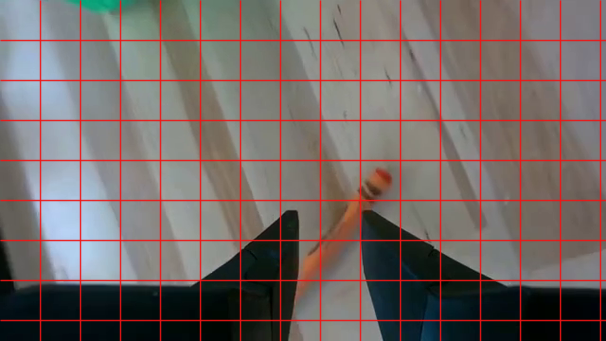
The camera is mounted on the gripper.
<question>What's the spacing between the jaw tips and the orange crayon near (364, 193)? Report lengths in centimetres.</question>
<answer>2.7</answer>
